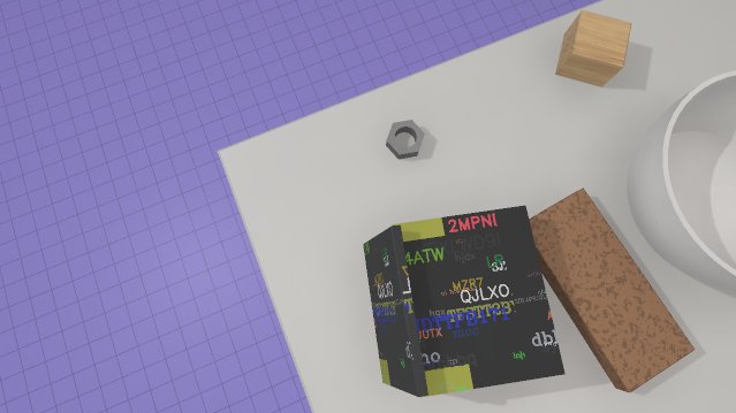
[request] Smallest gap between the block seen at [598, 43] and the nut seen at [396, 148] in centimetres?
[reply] 12.2
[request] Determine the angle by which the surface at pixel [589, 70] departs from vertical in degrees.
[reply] 0
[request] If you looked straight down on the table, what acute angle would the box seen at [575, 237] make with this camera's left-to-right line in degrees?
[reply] 61
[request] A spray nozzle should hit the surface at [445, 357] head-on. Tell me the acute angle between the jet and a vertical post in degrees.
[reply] 0
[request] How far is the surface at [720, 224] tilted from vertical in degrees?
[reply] 90
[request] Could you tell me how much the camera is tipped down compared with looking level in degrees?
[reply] 79
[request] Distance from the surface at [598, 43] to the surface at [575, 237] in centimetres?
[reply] 14.5
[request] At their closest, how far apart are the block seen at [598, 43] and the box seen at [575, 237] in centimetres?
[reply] 9.3
